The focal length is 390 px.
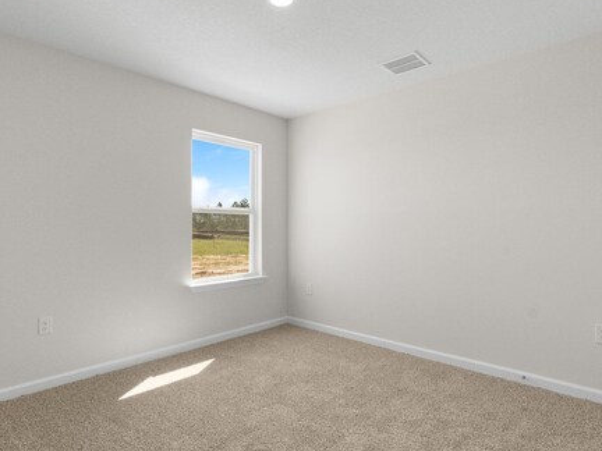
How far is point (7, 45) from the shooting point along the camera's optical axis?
2474mm

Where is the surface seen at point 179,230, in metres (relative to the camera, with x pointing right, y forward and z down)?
(-1.08, 3.43, 0.05)

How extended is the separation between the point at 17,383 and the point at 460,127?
3665 millimetres

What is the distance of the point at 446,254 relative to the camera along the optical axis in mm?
3246

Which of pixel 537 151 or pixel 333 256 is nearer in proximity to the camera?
pixel 537 151

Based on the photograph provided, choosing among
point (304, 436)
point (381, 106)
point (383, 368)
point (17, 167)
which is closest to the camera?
point (304, 436)

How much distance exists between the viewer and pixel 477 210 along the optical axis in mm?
3085

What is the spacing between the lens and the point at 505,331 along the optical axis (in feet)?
9.62

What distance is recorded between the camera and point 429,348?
3325 millimetres

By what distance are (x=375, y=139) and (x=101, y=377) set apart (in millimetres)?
3021

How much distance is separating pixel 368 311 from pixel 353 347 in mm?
374

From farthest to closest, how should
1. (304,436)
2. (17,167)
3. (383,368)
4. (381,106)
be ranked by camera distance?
(381,106) > (383,368) > (17,167) > (304,436)

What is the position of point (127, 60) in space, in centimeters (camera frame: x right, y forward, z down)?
(-129, 288, -122)

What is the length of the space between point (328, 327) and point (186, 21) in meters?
3.02

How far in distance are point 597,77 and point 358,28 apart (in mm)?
1545

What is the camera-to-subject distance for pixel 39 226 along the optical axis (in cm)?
260

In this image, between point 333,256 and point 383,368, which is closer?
point 383,368

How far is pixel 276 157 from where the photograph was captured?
4.35 meters

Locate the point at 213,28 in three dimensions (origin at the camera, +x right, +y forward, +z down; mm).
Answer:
(-546, 2446, -1225)

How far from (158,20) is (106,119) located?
96 centimetres

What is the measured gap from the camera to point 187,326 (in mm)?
3463

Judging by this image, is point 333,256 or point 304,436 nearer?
point 304,436

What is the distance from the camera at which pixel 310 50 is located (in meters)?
2.76
